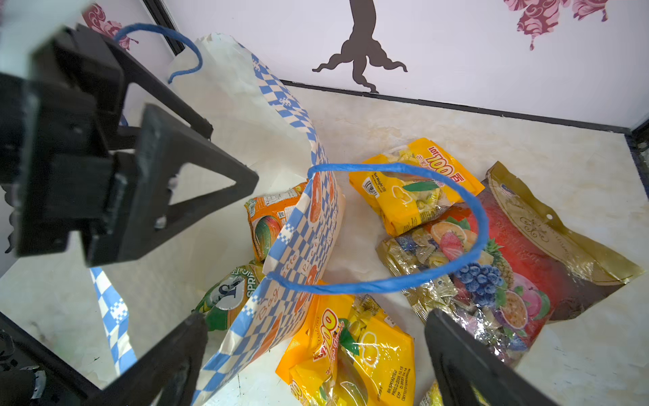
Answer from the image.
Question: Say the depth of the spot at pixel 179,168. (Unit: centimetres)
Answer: 10.2

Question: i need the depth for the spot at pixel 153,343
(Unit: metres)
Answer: 0.172

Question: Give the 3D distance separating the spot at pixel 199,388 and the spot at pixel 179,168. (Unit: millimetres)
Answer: 123

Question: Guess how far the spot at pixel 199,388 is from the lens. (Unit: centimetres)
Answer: 13.4

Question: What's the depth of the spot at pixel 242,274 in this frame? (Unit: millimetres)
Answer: 308

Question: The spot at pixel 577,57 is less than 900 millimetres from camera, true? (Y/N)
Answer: Y

